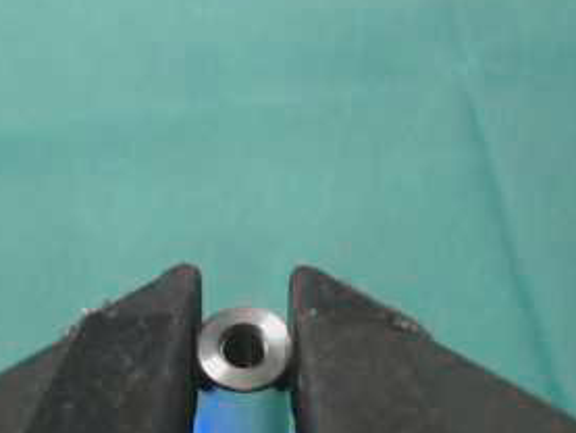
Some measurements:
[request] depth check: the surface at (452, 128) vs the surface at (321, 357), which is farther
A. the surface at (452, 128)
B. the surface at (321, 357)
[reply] A.
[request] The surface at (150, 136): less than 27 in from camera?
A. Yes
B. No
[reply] A.
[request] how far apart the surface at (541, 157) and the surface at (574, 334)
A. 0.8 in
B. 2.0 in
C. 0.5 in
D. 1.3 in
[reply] B.
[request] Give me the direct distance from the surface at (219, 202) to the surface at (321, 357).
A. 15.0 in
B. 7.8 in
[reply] B.
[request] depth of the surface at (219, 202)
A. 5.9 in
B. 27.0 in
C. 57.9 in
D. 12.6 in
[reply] D.
